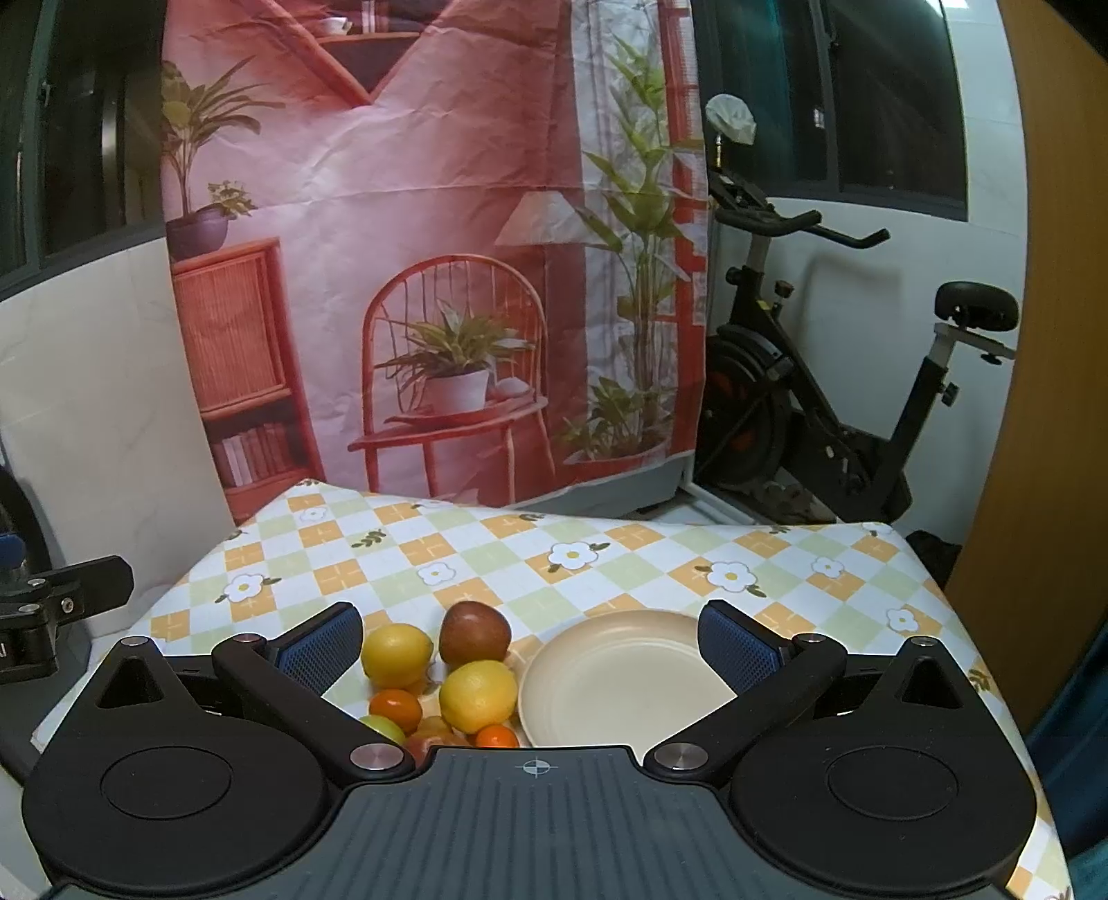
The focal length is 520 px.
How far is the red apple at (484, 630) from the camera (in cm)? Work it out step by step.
True span ≈ 5.4 cm
Edges: (439, 639), (509, 626)
Apparent span = √((509 − 439)² + (639 − 626)²) = 71 px
Depth = focal length × true span ÷ apparent span = 520 × 5.4 ÷ 71 = 39.5 cm
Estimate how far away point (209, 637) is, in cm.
40.4
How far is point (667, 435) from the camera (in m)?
1.304
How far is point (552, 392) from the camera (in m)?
1.083
